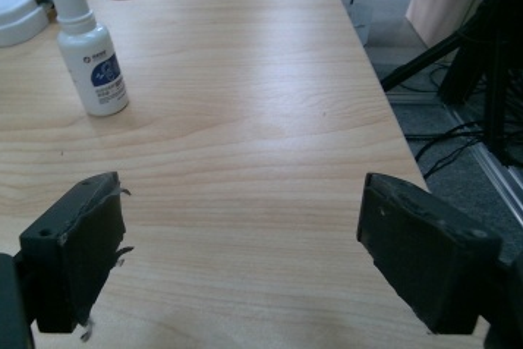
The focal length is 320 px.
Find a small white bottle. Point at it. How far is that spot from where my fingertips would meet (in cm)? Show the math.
Where the fingertips would meet: at (240, 191), depth ≈ 11.2 cm
Small white bottle: at (84, 40), depth ≈ 17.7 cm
Forward = object depth − fingertip depth = 17.7 − 11.2 = 6.5 cm
Right of the fingertips ≈ -8.2 cm
Down from the fingertips ≈ -8.0 cm
Straight-line distance = √(forward² + right² + down²) = √(6.5² + (-8.2)² + (-8.0)²) = 13.2 cm
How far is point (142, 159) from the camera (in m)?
0.18
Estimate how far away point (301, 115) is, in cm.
19.7
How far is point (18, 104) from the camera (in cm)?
23.0
